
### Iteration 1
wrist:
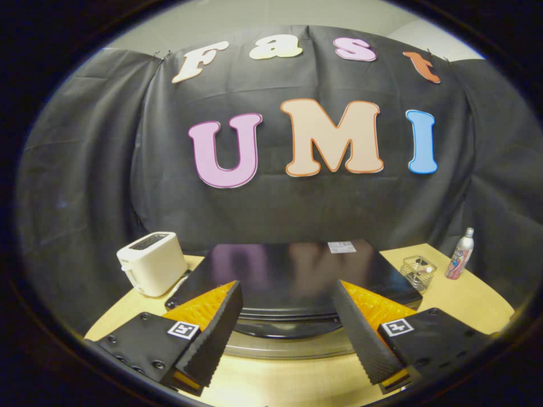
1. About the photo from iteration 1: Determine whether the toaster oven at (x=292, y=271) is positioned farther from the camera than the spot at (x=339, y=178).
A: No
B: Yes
A

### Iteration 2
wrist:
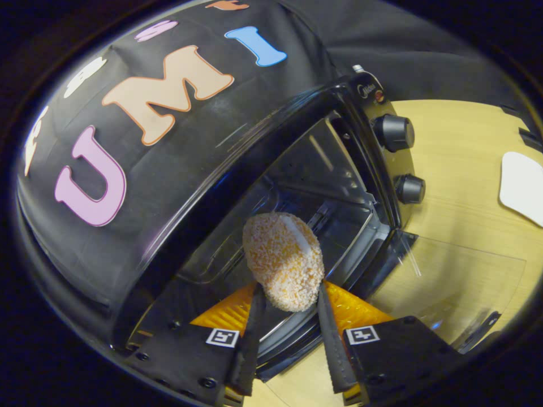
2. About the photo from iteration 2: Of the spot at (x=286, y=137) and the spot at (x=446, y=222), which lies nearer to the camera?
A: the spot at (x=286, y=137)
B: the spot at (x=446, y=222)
A
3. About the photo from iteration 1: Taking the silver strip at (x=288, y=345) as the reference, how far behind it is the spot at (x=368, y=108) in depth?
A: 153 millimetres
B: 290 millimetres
B
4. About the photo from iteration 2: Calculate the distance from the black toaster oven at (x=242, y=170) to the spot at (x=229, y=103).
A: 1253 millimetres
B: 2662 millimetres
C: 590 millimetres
C
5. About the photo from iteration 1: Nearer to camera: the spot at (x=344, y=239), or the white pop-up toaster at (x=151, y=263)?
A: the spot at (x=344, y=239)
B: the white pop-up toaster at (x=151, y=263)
B
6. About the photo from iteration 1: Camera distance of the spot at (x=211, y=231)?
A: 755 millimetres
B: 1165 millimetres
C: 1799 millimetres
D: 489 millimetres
A
